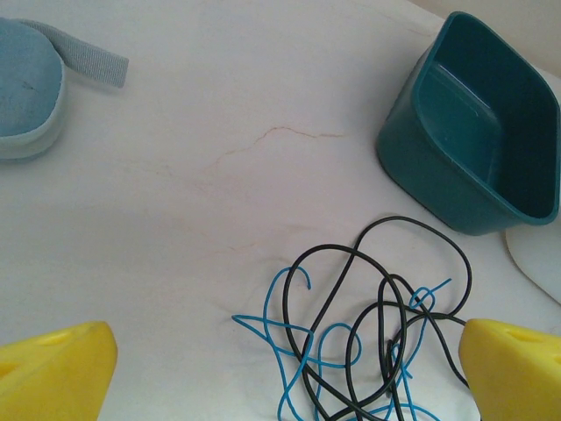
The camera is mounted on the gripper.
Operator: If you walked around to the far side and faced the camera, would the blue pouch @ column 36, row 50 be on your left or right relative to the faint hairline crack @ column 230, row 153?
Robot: Right
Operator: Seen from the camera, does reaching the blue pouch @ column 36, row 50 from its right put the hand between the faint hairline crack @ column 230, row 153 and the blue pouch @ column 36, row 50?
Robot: Yes
